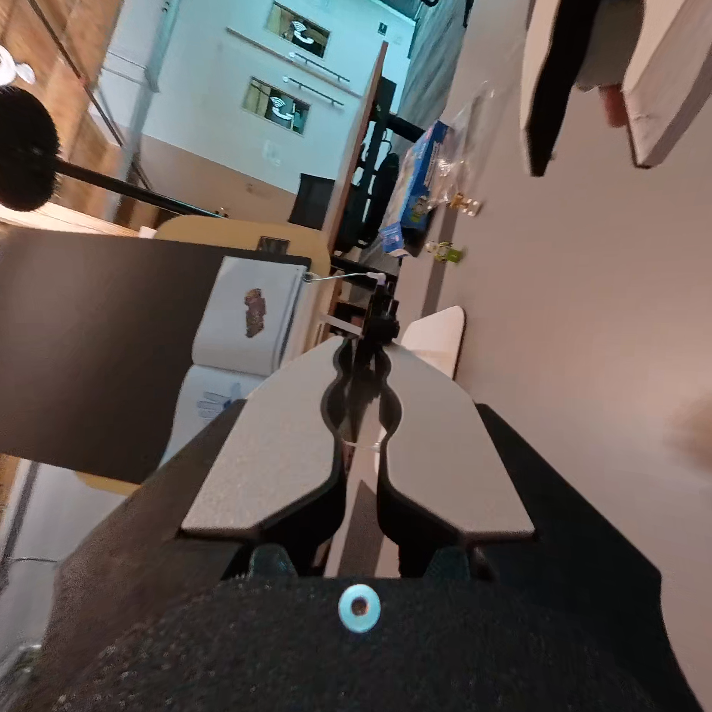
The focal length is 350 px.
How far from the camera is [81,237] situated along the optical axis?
47.4 centimetres

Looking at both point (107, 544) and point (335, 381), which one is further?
point (335, 381)

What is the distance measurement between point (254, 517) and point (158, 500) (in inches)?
0.79

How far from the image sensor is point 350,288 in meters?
4.57

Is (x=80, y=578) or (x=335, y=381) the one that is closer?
(x=80, y=578)

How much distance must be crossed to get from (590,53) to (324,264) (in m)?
0.31

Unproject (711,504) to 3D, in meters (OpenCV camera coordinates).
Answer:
(0.153, 0.064, 0.142)

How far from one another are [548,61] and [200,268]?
0.40 meters

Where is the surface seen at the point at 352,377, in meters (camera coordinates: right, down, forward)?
(-0.001, 0.008, 0.127)

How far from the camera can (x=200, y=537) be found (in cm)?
6.1

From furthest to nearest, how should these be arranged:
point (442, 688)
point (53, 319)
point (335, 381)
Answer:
point (53, 319), point (335, 381), point (442, 688)

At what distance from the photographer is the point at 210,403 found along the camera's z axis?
374mm

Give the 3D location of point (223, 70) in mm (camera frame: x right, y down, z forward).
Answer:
(-1661, -3567, 4559)

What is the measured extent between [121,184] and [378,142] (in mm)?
1247

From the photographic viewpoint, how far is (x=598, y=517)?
0.06m

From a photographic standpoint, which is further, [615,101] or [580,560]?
[615,101]

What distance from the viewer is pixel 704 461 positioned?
0.15 m

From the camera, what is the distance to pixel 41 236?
48.5 cm

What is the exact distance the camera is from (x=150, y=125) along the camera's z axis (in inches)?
169.58

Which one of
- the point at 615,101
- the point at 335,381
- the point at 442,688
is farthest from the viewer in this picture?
the point at 615,101

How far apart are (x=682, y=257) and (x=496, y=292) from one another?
16.1 cm

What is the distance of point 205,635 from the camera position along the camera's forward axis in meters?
0.04

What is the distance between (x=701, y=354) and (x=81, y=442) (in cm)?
52.3
